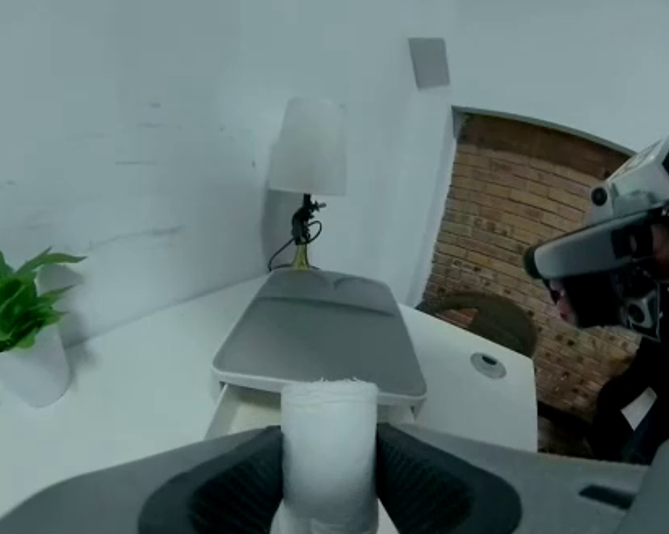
1. Give me the range from the camera to the surface at (x=286, y=96).
0.499m
2. I'd like to know which is nearer the camera: the roll seen at (x=327, y=455) or the white drawer seen at (x=237, y=409).
The roll
3. What's the depth of the surface at (x=496, y=205) in this frame?
1.094m
4. Measure how far the surface at (x=379, y=130) and the roll seen at (x=327, y=455) are from each other.
0.982m
5. I need to know: is the surface at (x=267, y=125) nearer the camera than the surface at (x=302, y=476) is? Write 1 for yes and 0 for no.
0
